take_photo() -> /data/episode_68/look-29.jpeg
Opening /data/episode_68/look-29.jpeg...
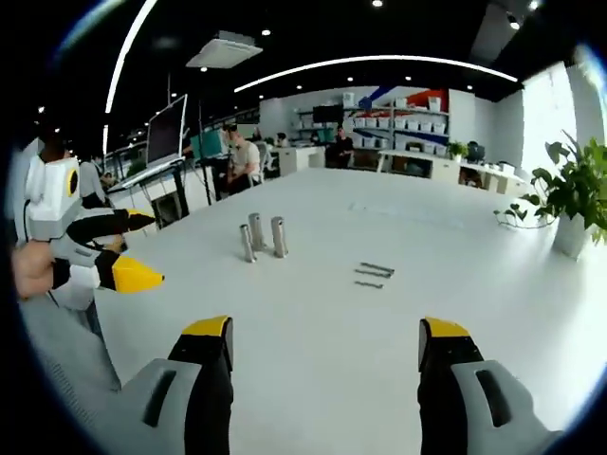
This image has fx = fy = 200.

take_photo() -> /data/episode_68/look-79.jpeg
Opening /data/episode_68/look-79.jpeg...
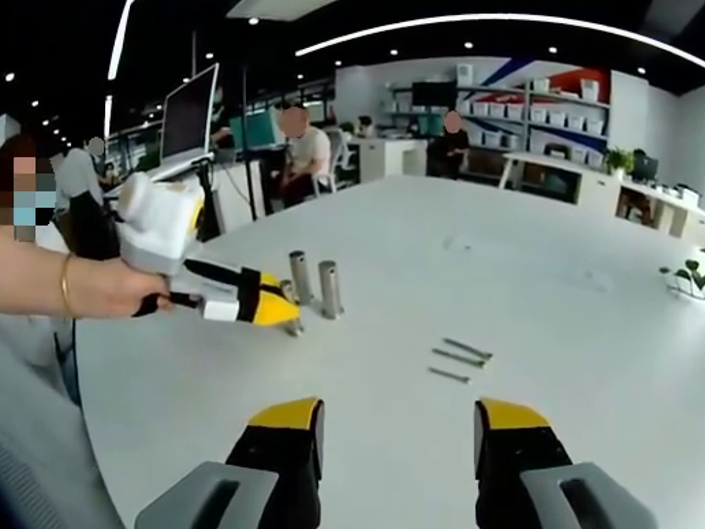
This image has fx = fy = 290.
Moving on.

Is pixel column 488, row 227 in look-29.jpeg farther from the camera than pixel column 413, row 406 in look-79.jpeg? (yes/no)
Yes
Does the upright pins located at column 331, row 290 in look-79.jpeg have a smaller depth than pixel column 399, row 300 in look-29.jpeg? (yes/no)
No
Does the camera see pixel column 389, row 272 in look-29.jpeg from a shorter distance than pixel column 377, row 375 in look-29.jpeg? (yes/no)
No
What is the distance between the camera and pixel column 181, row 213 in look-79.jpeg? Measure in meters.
Around 0.20 m
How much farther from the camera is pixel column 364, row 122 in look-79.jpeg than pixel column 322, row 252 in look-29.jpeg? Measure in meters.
4.27 m
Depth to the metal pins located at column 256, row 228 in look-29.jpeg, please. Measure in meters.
Around 0.31 m
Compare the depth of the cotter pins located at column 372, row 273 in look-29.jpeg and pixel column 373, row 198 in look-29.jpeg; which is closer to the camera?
The cotter pins located at column 372, row 273 in look-29.jpeg
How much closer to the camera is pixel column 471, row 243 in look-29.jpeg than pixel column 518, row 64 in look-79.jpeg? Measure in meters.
3.36 m
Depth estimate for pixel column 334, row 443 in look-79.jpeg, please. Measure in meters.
Around 0.19 m
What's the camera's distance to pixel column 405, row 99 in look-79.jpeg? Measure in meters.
Around 5.01 m
